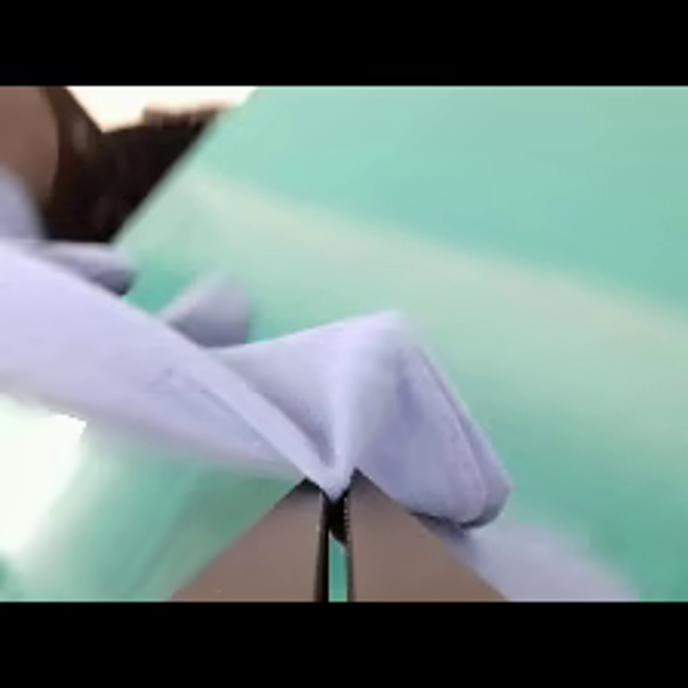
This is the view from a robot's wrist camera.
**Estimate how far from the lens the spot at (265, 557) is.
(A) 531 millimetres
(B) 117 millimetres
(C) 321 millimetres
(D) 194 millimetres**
(B) 117 millimetres

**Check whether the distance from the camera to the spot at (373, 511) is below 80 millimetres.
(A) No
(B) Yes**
(A) No

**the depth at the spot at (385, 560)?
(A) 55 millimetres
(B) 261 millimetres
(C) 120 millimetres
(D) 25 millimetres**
(C) 120 millimetres

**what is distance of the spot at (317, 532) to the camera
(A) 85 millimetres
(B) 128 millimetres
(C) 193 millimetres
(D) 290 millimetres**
(B) 128 millimetres

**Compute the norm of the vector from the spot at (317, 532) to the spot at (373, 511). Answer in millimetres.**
17 millimetres

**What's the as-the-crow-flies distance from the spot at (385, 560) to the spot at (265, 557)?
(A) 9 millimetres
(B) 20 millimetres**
(B) 20 millimetres

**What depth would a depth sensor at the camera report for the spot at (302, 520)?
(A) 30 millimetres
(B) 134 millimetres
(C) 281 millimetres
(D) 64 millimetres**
(B) 134 millimetres

